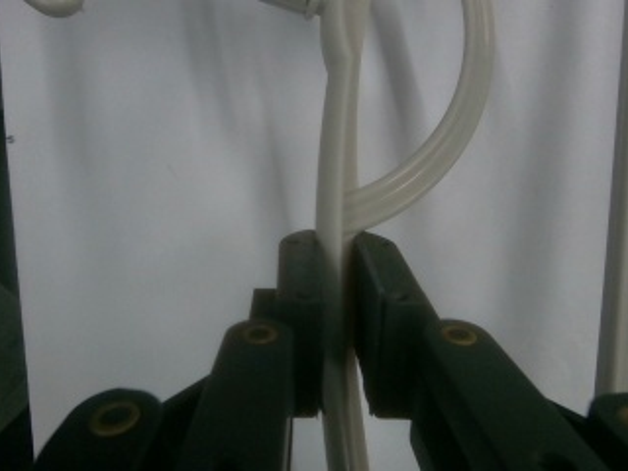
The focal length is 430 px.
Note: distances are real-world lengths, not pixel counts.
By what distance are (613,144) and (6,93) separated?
237 mm

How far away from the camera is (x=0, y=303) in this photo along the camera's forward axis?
199mm

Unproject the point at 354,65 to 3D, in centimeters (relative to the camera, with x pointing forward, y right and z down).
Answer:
(9.2, 0.9, -3.6)

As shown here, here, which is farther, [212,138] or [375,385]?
[212,138]

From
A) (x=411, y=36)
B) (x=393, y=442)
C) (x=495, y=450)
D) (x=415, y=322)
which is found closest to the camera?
(x=495, y=450)

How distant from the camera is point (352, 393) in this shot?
87mm

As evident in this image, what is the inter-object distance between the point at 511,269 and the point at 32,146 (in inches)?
7.40

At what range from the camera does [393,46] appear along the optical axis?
0.170 m

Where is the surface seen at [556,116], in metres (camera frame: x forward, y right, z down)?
(0.168, 0.093, -0.046)

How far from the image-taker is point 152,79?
165 millimetres

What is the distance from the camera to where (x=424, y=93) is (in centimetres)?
16.7

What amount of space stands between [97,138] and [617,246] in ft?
0.657

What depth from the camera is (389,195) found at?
0.094 metres

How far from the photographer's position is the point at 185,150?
0.530 ft

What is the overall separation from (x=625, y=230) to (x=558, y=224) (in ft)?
0.080

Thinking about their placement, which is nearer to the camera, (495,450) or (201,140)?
(495,450)

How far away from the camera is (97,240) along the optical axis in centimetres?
15.6
